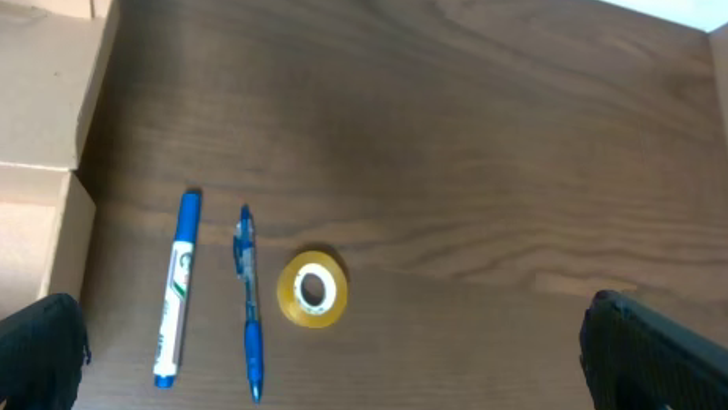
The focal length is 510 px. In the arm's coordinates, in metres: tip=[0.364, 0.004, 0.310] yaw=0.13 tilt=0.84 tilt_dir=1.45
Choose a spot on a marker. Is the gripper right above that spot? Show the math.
Marker: pixel (182, 259)
Where the gripper would land: (218, 344)
Offset right in the picture ≈ -0.033 m
Offset up in the picture ≈ 0.059 m
Picture right, in the arm's axes = (cos(yaw), sin(yaw)) = (cos(0.13), sin(0.13)) = (0.992, 0.130)
Picture up, in the arm's axes = (-sin(yaw), cos(yaw)) = (-0.130, 0.992)
Move = offset right × picture right + offset up × picture up = -0.033 × (0.992, 0.130) + 0.059 × (-0.130, 0.992) = (-0.040, 0.054) m
Target = tip + move = (0.364, 0.004) + (-0.040, 0.054) = (0.324, 0.058) m
Length of the move = √((-0.040)² + 0.054²) = 0.067 m
Lined up (within 0.02 m)? 0.067 ≥ 0.02, so no
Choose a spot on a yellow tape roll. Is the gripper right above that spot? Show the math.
Yellow tape roll: pixel (311, 313)
Where the gripper would land: (218, 344)
Offset right in the picture ≈ 0.068 m
Offset up in the picture ≈ 0.023 m
Picture right, in the arm's axes = (cos(yaw), sin(yaw)) = (cos(0.13), sin(0.13)) = (0.992, 0.130)
Picture up, in the arm's axes = (-sin(yaw), cos(yaw)) = (-0.130, 0.992)
Move = offset right × picture right + offset up × picture up = 0.068 × (0.992, 0.130) + 0.023 × (-0.130, 0.992) = (0.064, 0.032) m
Target = tip + move = (0.364, 0.004) + (0.064, 0.032) = (0.428, 0.036) m
Length of the move = √(0.064² + 0.032²) = 0.072 m
Lined up (within 0.02 m)? 0.072 ≥ 0.02, so no
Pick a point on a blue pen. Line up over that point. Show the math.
Blue pen: pixel (245, 253)
Where the gripper would land: (218, 344)
Offset right in the picture ≈ 0.015 m
Offset up in the picture ≈ 0.069 m
Picture right, in the arm's axes = (cos(yaw), sin(yaw)) = (cos(0.13), sin(0.13)) = (0.992, 0.130)
Picture up, in the arm's axes = (-sin(yaw), cos(yaw)) = (-0.130, 0.992)
Move = offset right × picture right + offset up × picture up = 0.015 × (0.992, 0.130) + 0.069 × (-0.130, 0.992) = (0.006, 0.070) m
Target = tip + move = (0.364, 0.004) + (0.006, 0.070) = (0.370, 0.074) m
Length of the move = √(0.006² + 0.070²) = 0.070 m
Lined up already (within 0.02 m)? 0.070 ≥ 0.02, so no
